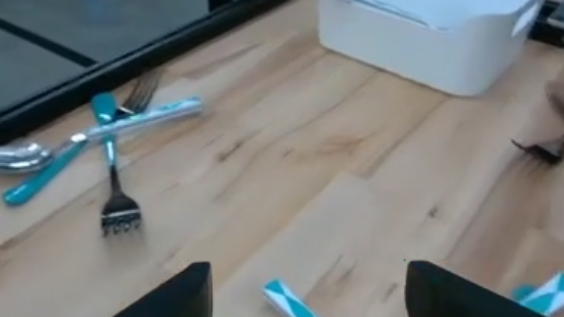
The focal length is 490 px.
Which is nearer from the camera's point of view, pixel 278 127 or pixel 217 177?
pixel 217 177

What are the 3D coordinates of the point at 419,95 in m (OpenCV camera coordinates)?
(0.126, -0.057, 0.459)

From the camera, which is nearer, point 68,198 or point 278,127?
point 68,198

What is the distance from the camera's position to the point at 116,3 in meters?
2.875

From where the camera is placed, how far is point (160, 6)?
2.837m

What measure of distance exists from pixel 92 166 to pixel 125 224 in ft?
0.235

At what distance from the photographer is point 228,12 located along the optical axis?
558 millimetres

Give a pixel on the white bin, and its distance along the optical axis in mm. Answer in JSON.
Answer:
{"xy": [433, 6], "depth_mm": 544}

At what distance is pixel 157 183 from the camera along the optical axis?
0.355 metres

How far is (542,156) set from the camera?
392 millimetres

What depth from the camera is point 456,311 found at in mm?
83

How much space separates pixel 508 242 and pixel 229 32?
368 millimetres

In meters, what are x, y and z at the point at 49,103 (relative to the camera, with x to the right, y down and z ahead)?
(-0.196, -0.046, 0.408)

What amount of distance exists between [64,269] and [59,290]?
0.052 feet

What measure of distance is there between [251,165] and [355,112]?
4.54 inches

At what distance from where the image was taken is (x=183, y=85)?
465 mm

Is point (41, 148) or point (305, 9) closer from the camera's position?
point (41, 148)

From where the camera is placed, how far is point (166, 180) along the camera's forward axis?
0.359 meters
